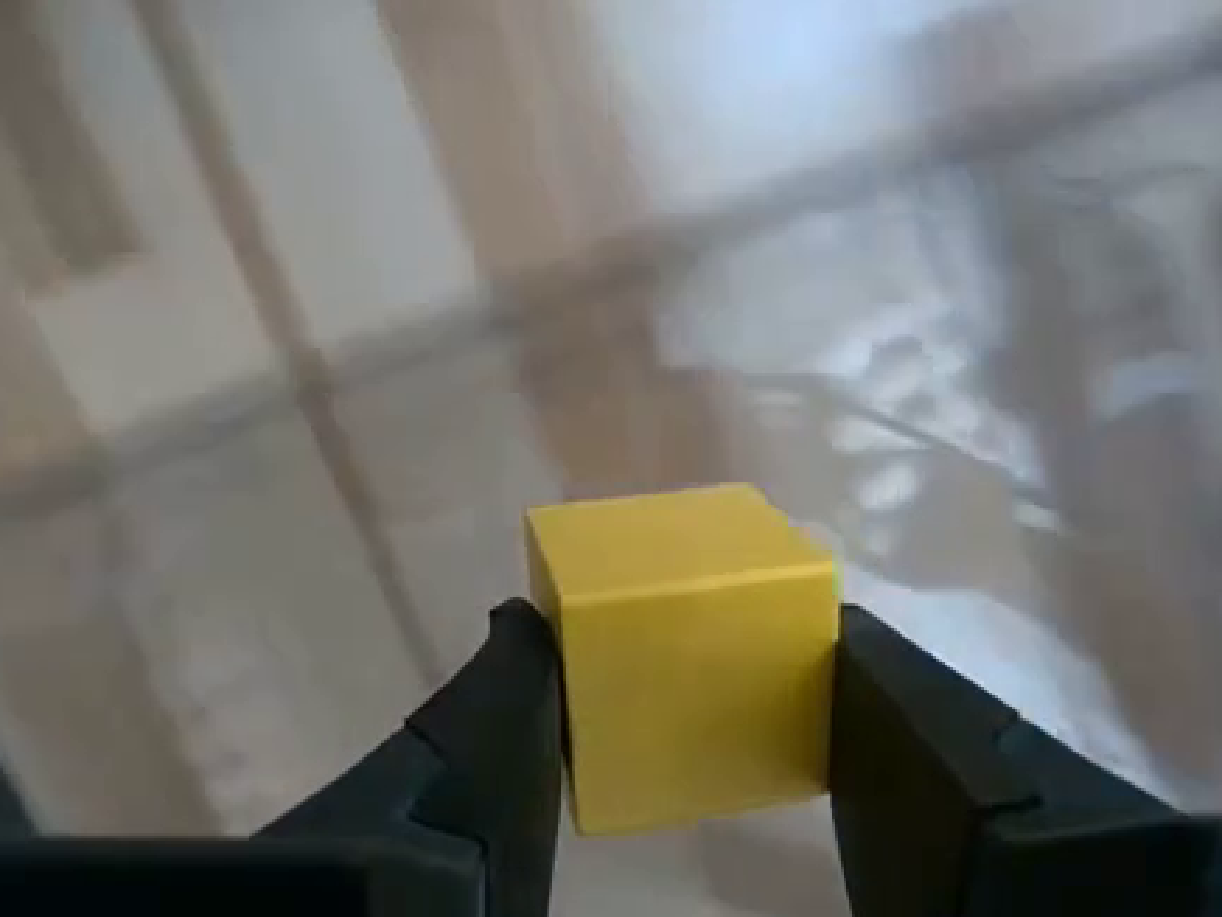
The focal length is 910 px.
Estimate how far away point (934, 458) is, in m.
0.187
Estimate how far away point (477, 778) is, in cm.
6.7
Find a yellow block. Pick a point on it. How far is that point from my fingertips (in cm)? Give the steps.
Where the fingertips would meet: pixel (663, 651), depth ≈ 10.9 cm
Yellow block: pixel (685, 587), depth ≈ 8.9 cm
Forward = object depth - fingertip depth = 8.9 - 10.9 = -2.0 cm
Right of the fingertips ≈ 0.0 cm
Down from the fingertips ≈ -1.0 cm
Total distance = sqrt(forward^2 + right^2 + down^2) = sqrt((-2.0)^2 + 0.0^2 + (-1.0)^2) = 2.2 cm
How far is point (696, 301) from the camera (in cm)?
17.9
